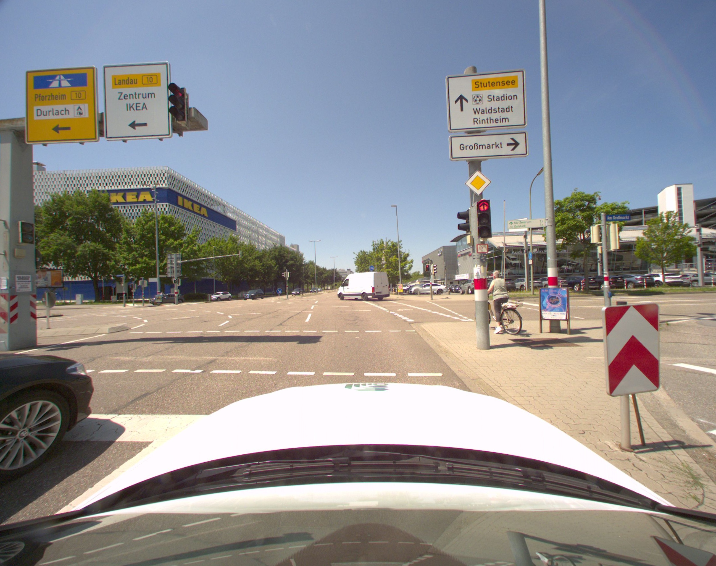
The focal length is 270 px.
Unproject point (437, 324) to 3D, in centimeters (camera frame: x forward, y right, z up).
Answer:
(917, 255, -146)

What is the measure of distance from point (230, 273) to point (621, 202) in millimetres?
58034

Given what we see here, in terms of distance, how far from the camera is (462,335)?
24.2ft

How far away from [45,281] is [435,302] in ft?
178

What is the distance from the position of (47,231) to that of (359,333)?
205ft

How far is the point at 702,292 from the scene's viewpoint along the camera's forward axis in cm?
1862

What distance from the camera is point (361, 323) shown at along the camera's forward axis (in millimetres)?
9917

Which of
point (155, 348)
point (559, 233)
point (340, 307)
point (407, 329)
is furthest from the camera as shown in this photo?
point (559, 233)

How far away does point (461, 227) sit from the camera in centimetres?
634

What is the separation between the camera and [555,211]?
21756 millimetres

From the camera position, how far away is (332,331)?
329 inches

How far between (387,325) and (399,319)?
193cm

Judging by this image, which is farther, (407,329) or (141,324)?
(141,324)

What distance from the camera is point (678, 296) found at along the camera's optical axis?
1662 centimetres

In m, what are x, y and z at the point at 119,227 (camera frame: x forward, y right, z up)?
(46.83, -42.52, 9.38)

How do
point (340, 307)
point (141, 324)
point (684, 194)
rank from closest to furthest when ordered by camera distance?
point (141, 324), point (340, 307), point (684, 194)

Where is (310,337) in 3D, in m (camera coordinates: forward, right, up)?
(7.53, -1.47, -1.56)

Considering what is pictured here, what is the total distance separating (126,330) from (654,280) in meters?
41.0

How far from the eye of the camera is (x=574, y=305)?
47.0 feet

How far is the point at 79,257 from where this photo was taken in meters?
41.3

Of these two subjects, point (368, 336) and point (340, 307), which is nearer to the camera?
point (368, 336)

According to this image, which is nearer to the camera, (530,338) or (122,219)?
(530,338)

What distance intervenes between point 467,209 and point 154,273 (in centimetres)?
5159
